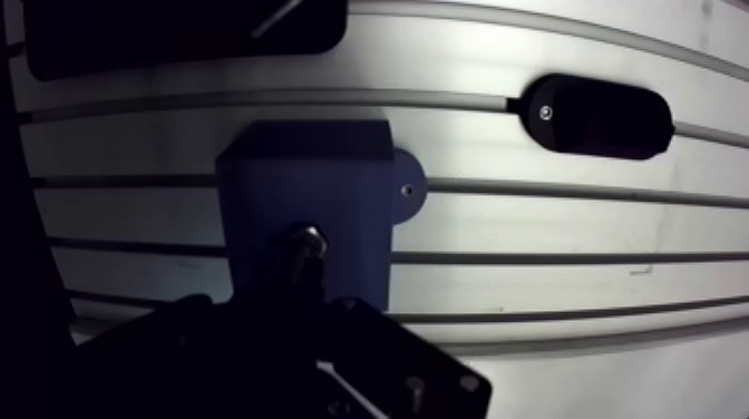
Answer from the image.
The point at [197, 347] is 156 millimeters above the work surface.
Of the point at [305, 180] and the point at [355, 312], the point at [305, 180] is lower.
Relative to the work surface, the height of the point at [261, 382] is 167 millimeters.
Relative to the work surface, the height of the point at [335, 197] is 70 millimeters.
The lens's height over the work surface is 230 millimeters.
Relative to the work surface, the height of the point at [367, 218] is 71 millimeters.
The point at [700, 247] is 0 millimeters above the work surface.
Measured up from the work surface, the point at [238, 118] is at 0 millimeters.
